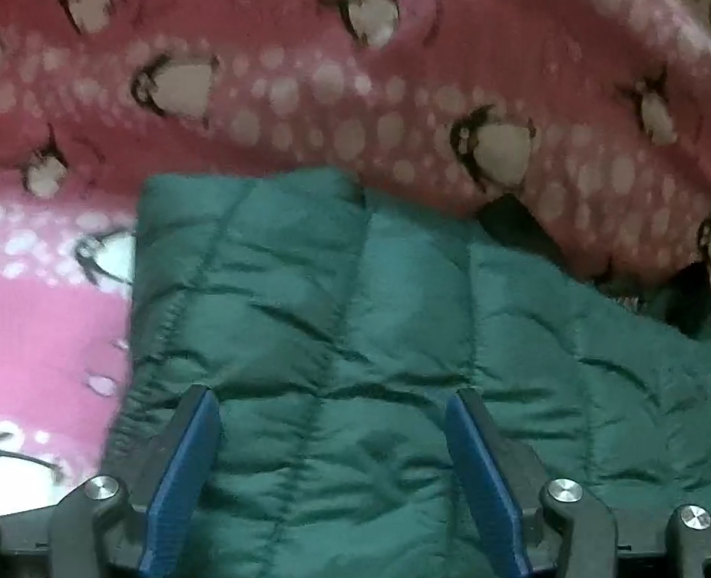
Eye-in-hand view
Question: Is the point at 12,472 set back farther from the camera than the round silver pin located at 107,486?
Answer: yep

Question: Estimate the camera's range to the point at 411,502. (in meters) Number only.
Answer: 0.118

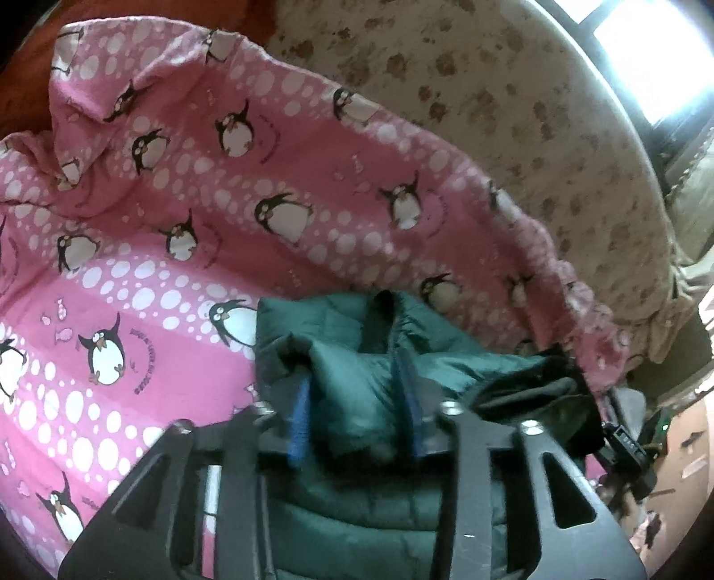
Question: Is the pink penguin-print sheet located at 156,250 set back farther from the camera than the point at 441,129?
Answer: nope

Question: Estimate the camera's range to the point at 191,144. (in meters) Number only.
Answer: 0.206

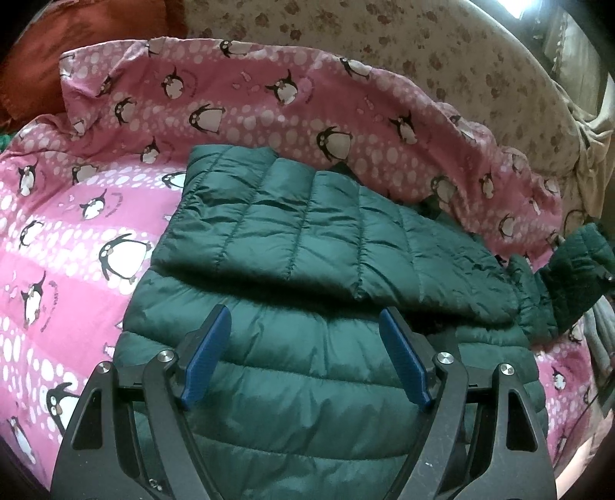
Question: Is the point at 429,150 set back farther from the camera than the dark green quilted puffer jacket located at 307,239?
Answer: yep

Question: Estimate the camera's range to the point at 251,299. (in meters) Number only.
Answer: 0.144

